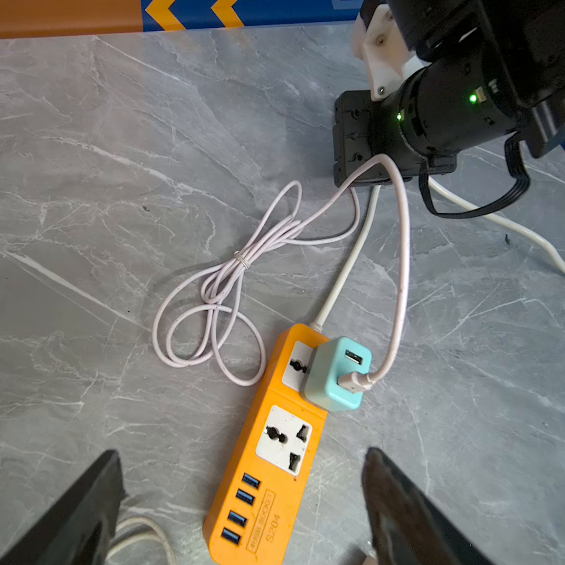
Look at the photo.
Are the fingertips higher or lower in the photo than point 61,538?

higher

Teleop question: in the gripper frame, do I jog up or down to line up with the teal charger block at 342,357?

down

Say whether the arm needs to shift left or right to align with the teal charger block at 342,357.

right

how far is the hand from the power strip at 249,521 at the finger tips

14.7 centimetres

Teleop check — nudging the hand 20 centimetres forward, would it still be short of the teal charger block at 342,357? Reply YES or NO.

NO

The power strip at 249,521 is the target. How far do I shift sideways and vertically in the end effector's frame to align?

0.4 centimetres right, then 13.5 centimetres down

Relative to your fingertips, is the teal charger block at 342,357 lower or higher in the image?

higher

